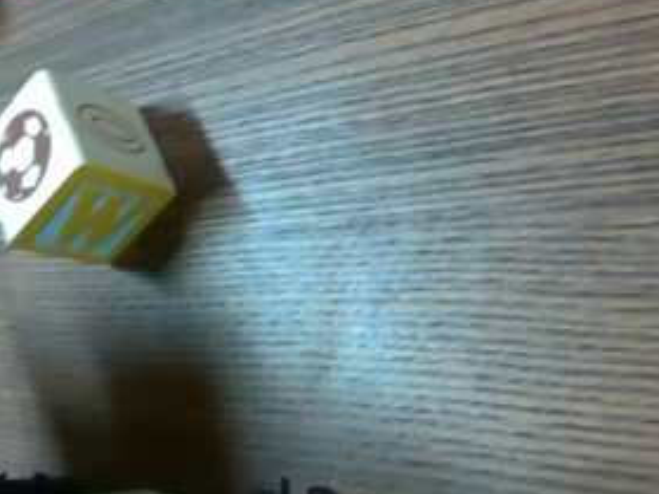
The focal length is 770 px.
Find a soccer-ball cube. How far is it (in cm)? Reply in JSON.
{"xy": [67, 152], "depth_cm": 16.2}
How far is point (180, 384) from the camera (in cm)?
17.4
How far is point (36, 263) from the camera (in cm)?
21.2
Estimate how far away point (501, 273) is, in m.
0.13
